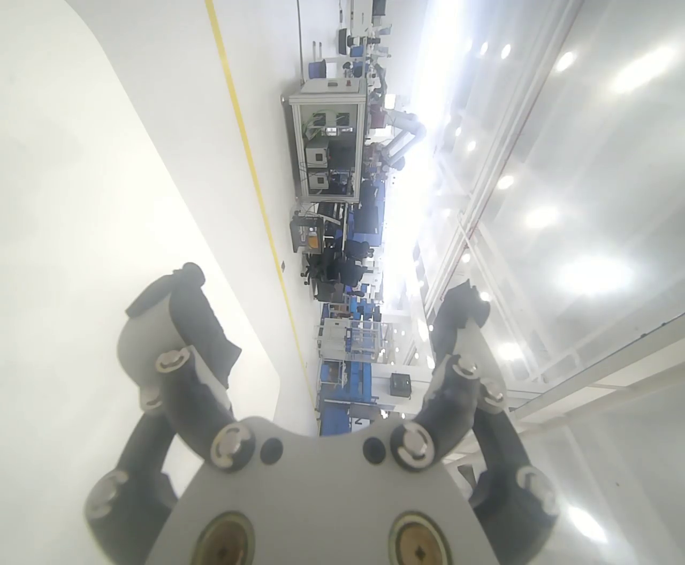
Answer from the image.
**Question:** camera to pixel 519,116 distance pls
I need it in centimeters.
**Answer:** 472.9

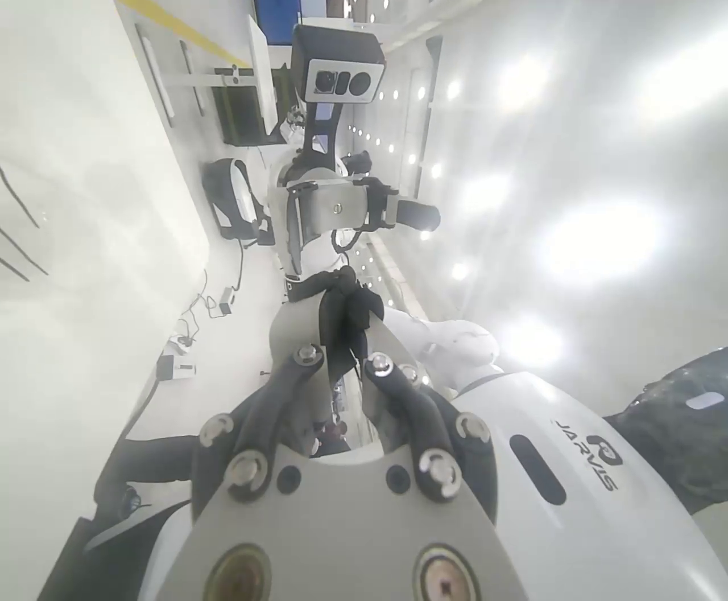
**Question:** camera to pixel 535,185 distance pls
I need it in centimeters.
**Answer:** 337.5

